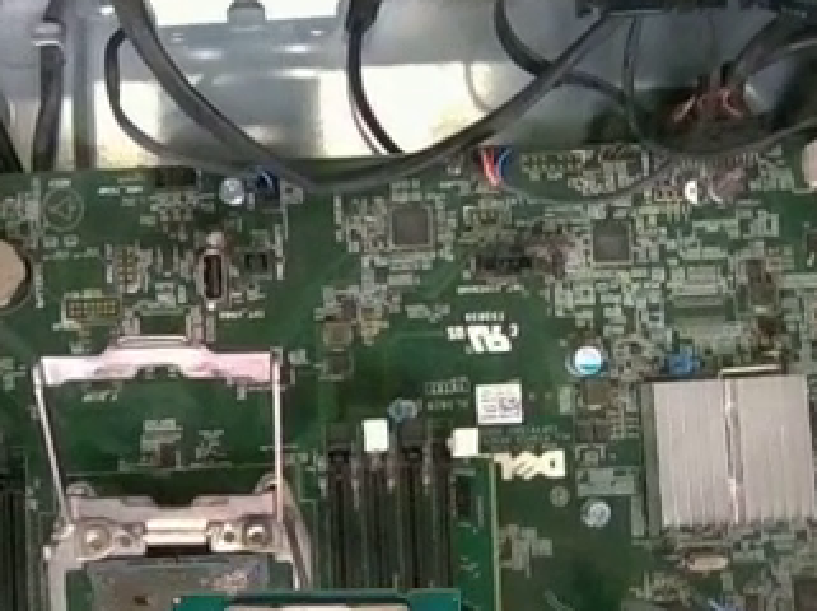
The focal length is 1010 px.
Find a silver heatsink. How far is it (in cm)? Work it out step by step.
Pixel: (731, 441)
Endpoints: (646, 458), (814, 446)
Size in the image = sqrt((814 - 646)**2 + (458 - 446)**2) = 168 px
True size ~ 4.7 cm
Depth = focal length * true size / size in the image = 1010 * 4.7 / 168 = 28.3 cm
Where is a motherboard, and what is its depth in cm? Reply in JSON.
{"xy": [617, 418], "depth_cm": 29.1}
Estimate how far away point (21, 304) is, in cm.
29.7
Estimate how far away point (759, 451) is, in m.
0.279
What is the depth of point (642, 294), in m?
0.293
